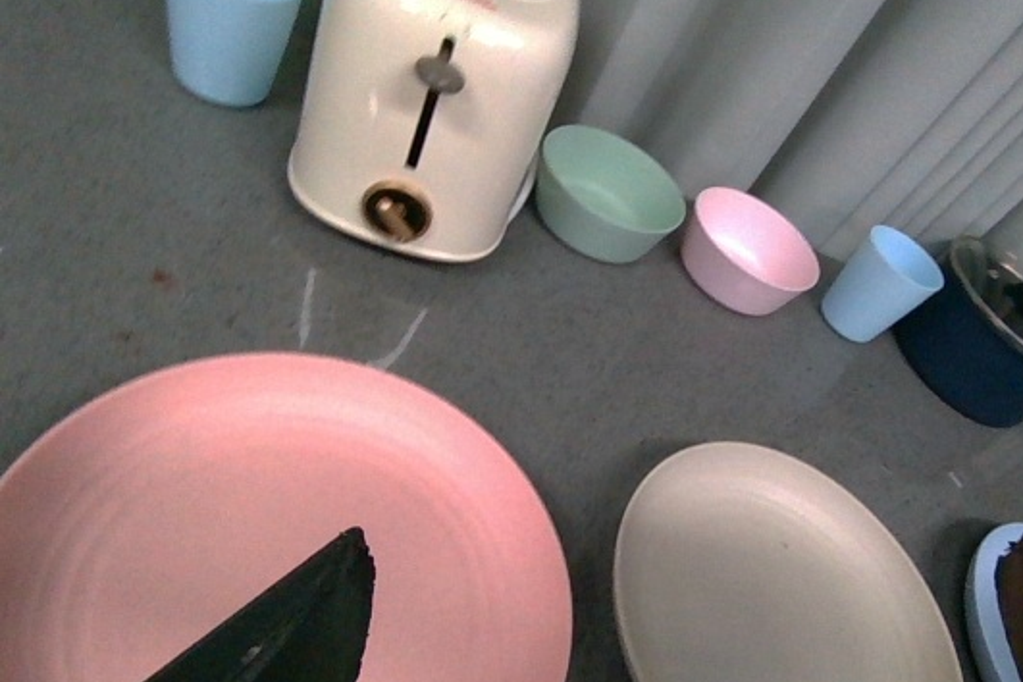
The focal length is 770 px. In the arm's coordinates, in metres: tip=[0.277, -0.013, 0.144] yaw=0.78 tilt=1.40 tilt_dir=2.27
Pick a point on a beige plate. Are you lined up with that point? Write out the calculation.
Beige plate: pixel (790, 652)
Spot straight below the gripper: below the picture
Offset right in the picture ≈ 0.199 m
Offset up in the picture ≈ 0.161 m
Picture right, in the arm's axes = (cos(yaw), sin(yaw)) = (cos(0.78), sin(0.78)) = (0.711, 0.703)
Picture up, in the arm's axes = (-sin(yaw), cos(yaw)) = (-0.703, 0.711)
Move = offset right * picture right + offset up * picture up = 0.199 * (0.711, 0.703) + 0.161 * (-0.703, 0.711) = (0.028, 0.254) m
Goal = tip + move = (0.277, -0.013) + (0.028, 0.254) = (0.305, 0.241) m
Distance to move = sqrt(0.028^2 + 0.254^2) = 0.256 m
Lined up (within 0.02 m)? 0.256 >= 0.02, so no
